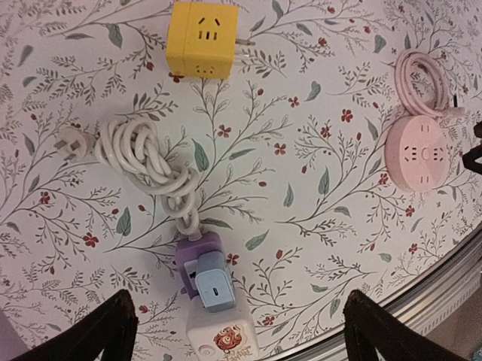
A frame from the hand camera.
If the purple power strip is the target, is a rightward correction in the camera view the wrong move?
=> yes
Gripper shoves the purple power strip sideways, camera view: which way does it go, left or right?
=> left
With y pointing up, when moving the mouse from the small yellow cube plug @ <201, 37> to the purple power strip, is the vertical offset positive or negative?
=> negative
